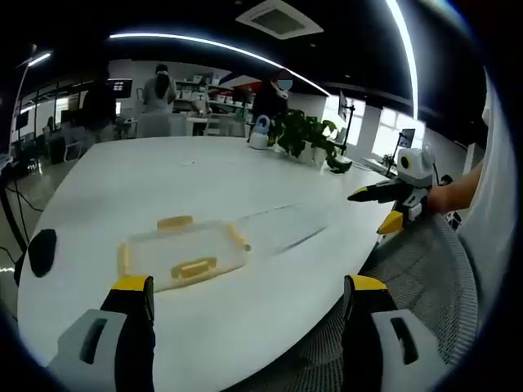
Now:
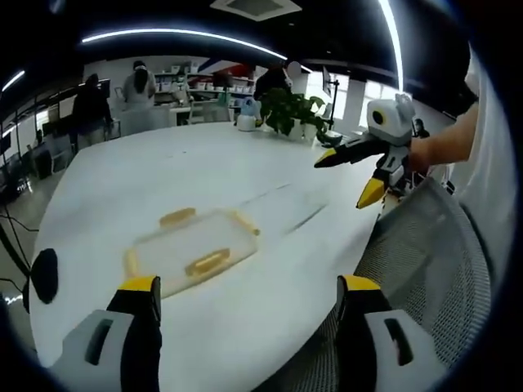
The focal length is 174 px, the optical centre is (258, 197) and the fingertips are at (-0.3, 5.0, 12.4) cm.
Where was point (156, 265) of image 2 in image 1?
[147, 263]
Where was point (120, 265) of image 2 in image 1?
[114, 256]
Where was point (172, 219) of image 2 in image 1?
[169, 224]
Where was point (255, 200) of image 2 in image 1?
[253, 217]
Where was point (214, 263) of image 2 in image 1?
[200, 269]
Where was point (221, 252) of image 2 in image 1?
[208, 260]
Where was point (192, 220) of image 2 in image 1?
[188, 227]
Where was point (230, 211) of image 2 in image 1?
[225, 225]
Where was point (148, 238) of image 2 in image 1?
[144, 238]
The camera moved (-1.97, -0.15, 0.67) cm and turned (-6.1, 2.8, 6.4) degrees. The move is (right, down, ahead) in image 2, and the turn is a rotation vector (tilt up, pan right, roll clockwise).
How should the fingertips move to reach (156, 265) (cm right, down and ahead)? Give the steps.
In image 1: (147, 263)
Lens distortion: too large to triangulate
Depth ≈ 19.1 cm
Right of the camera ≈ -13.7 cm
Down from the camera ≈ 9.1 cm
Offset = (right, down, depth) - fingertips = (-13.7, 9.1, 19.1) - (-0.3, 5.0, 12.4) = (-13.4, 4.1, 6.7) cm
Would the fingertips close on that exact spot? no
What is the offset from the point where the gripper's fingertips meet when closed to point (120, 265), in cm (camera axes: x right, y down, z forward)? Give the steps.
In image 1: (114, 256)
Lens distortion: too large to triangulate
Depth ≈ 17.2 cm
Right of the camera ≈ -19.3 cm
Down from the camera ≈ 9.6 cm
Offset = (right, down, depth) - fingertips = (-19.3, 9.6, 17.2) - (-0.3, 5.0, 12.4) = (-19.0, 4.6, 4.8) cm
Would the fingertips close on that exact spot? no
